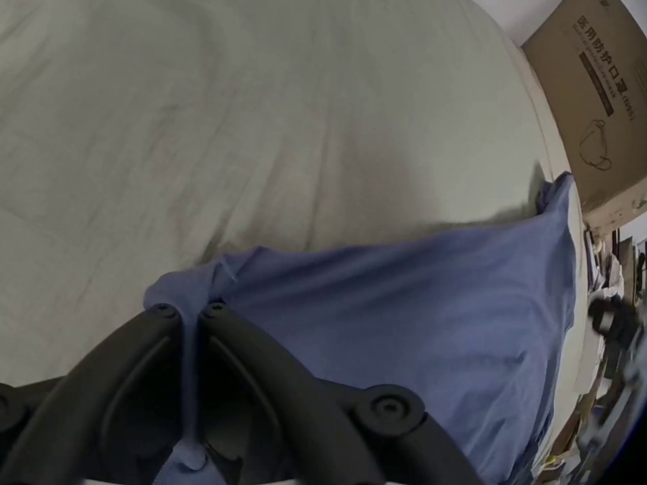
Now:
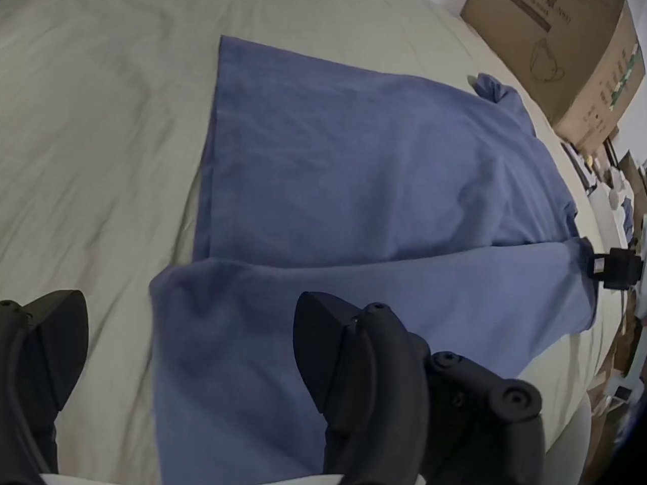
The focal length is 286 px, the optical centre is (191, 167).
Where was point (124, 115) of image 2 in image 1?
[110, 313]
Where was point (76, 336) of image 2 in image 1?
on the gripper
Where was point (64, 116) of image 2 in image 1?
[9, 289]
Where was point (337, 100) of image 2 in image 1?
[432, 267]
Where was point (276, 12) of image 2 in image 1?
[371, 44]
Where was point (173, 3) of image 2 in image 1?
out of view
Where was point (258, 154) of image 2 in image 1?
hidden
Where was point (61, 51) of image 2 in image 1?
[8, 96]
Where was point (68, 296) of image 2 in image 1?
on the gripper
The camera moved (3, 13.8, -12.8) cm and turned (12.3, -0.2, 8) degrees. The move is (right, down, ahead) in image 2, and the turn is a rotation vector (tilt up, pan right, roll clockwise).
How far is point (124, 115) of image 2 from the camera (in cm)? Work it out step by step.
Same point in image 1: (110, 313)
Lens distortion: too large to triangulate
Depth ≈ 22.8 cm
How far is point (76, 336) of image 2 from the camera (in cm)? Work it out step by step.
Same point in image 1: it moves with the camera, so can't triangulate
Depth ≈ 9.3 cm
